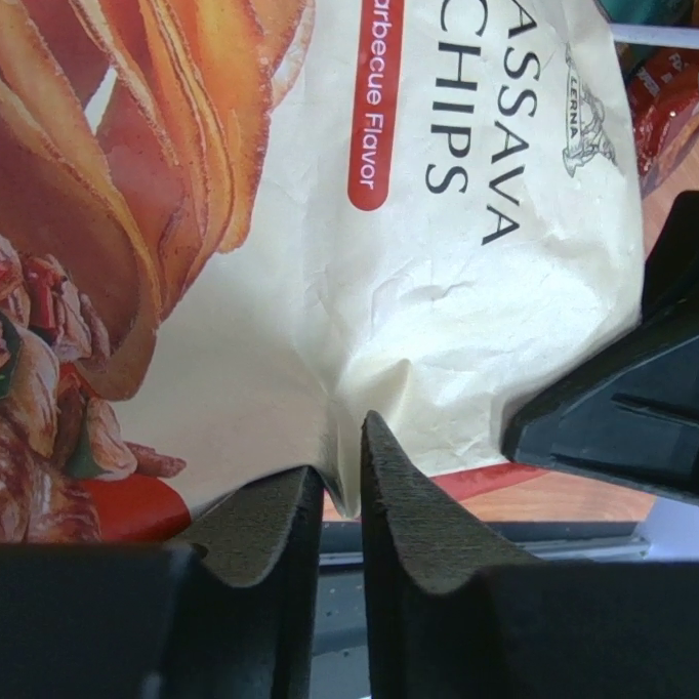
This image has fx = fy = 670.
Query: What distance separates the bag near (362, 234) from the camera, in centimeters? Just the number.
Result: 12.6
Query: am I lined up on the bag near (362, 234) to within 3cm
Result: no
